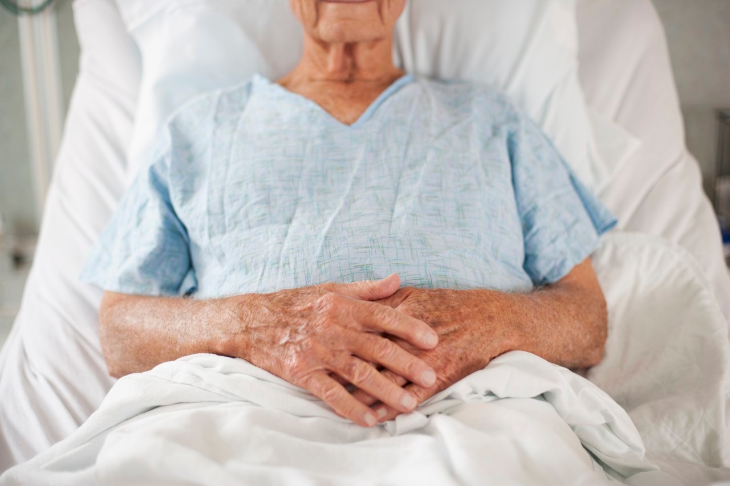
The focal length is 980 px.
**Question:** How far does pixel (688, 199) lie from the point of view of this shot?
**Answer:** Approximately 1.20 m

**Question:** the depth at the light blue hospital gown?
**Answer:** Approximately 1.05 m

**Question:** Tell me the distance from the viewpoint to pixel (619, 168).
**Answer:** Approximately 1.21 m

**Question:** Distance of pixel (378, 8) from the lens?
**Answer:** Approximately 1.12 m

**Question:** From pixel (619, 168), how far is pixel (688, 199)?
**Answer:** Approximately 0.09 m

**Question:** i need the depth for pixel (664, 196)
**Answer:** Approximately 1.21 m

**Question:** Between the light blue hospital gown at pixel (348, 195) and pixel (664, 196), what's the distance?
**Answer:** Approximately 0.42 m

